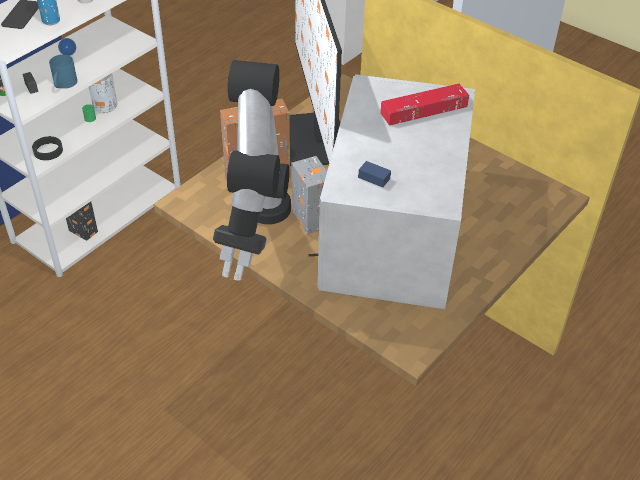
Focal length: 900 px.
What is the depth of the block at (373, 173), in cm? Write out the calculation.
True size ~ 6.8 cm
Edges: (359, 168), (388, 179)
Size in pixels = sqrt((388 - 359)**2 + (179 - 168)**2) = 31 px
Distance from the camera = focal length * true size / size in pixels = 900 * 6.8 / 31 = 197.4 cm
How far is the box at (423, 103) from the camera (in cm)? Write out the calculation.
True size ~ 21.0 cm
Edges: (381, 114), (467, 93)
Size in pixels = sqrt((467 - 381)**2 + (114 - 93)**2) = 89 px
Distance from the camera = focal length * true size / size in pixels = 900 * 21.0 / 89 = 212.4 cm
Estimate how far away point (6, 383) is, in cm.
281.3
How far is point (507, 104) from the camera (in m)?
2.482
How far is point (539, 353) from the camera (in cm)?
293.5
